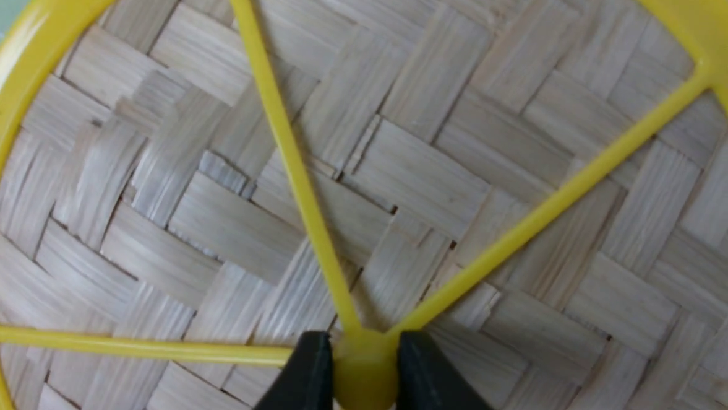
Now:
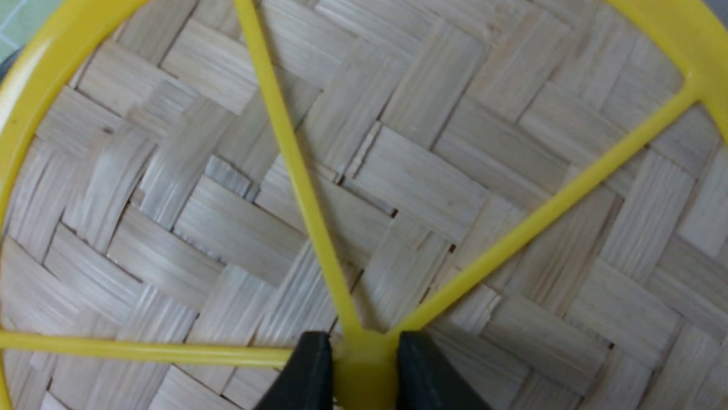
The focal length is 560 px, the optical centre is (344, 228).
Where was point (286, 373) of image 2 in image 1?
on the gripper
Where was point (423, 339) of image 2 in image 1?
on the gripper
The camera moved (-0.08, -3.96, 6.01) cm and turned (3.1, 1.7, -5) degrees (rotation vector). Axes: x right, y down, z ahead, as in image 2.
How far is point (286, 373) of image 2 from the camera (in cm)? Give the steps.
Match in image 1: it moves with the camera, so can't triangulate
Depth ~ 9.7 cm
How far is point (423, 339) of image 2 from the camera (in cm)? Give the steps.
Match in image 1: it moves with the camera, so can't triangulate
Depth ~ 10.9 cm
